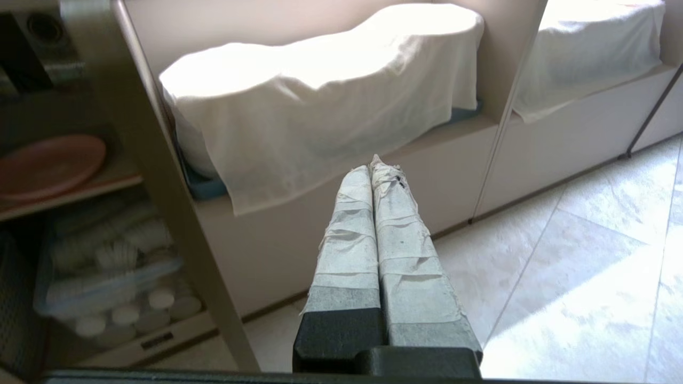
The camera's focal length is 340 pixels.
Please tell me the depth of the surface at (160, 338) as seen from the camera. In mm, please. Reply in plain English.
834 mm.
How far into the scene is the cloth-covered bench @ (330, 90), counting from the camera, in mm? Reply in plain English.
722 mm from the camera.
Which would the camera see as farther away: the surface at (218, 52) or the surface at (476, 304)? Reply in plain English.
Looks like the surface at (476, 304).
What's the distance from my viewpoint to the surface at (666, 52), in mm? Reply in plain English.
I'd estimate 1204 mm.
Measure the cloth-covered bench @ (330, 90) to the surface at (655, 78), straight line. In mm, please. Reply in plain English.
The distance is about 1248 mm.
Give me the range from the camera to the surface at (655, 78). In mm, please. Reply in plain English.
It's 1205 mm away.
Is the surface at (196, 361) nearer than 2000 mm to the camera or not? Answer yes or no.
Yes
Tell me if the surface at (38, 49) is nearer to the camera than 1000 mm. Answer yes or no.
Yes
